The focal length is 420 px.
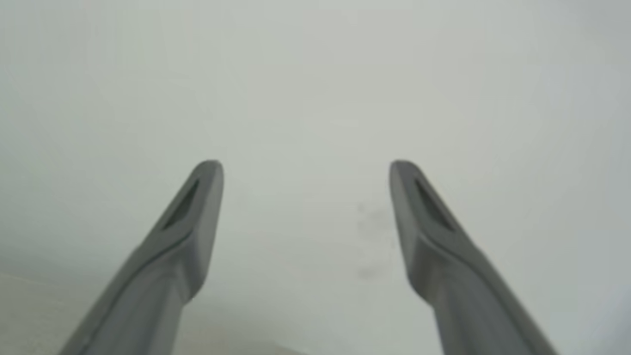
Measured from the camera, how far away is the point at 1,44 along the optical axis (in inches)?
17.28

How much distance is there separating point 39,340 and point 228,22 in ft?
1.146

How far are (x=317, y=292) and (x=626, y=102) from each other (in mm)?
478

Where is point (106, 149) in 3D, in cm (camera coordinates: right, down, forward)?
(-25.4, -3.6, 49.9)

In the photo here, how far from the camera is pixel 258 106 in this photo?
19.52 inches

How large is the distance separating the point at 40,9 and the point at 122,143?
6.67 inches

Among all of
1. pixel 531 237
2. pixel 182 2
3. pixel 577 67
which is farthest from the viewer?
pixel 531 237

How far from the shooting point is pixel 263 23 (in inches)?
18.00

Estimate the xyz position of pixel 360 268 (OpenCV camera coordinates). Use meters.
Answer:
(0.063, 0.127, 0.606)

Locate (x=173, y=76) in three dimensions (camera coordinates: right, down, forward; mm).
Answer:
(-164, -118, 472)

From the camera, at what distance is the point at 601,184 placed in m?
0.581

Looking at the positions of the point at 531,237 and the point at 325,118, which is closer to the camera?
the point at 325,118

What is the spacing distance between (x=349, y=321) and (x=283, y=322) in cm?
9.9

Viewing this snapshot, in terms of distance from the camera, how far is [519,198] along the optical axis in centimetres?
57.8

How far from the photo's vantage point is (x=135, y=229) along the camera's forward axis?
1.785 feet

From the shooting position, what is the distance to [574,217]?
60.0 cm

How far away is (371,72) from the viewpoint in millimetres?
491

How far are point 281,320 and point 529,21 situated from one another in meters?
0.513

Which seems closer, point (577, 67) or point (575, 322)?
point (577, 67)

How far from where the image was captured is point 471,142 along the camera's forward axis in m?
0.539

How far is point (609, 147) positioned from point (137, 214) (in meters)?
0.623

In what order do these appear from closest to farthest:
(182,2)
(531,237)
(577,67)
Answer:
(182,2) < (577,67) < (531,237)
